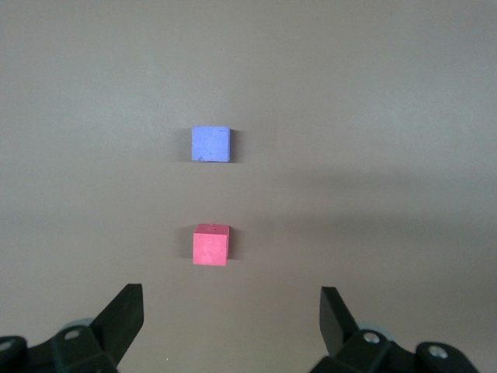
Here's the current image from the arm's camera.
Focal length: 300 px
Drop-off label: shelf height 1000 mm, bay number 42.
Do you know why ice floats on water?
Ice floats because it is less dense than liquid water.
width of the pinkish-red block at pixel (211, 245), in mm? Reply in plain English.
Edge to edge, the pinkish-red block at pixel (211, 245) spans 64 millimeters.
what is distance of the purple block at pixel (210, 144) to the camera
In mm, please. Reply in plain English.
The camera depth at the purple block at pixel (210, 144) is 512 millimeters.
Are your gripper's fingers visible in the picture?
Yes, they are.
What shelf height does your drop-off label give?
1000 mm
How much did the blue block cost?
I can't tell the blue block's price from a photo.
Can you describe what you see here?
Two small blocks, one blue and one pinkish-red, sit on a plain greyish surface, with two black gripper fingers at the bottom of the view.
